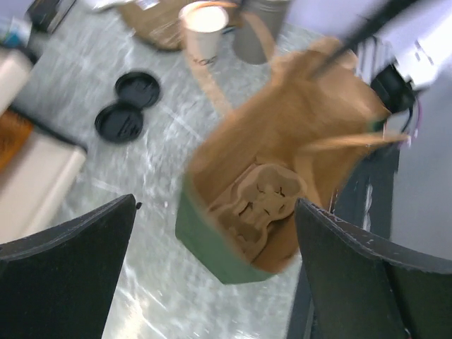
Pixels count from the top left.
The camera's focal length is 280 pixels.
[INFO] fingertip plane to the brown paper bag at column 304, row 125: 20.3 cm
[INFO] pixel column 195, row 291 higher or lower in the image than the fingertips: lower
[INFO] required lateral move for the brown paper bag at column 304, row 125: right
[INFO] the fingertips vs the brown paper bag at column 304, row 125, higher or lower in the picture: lower
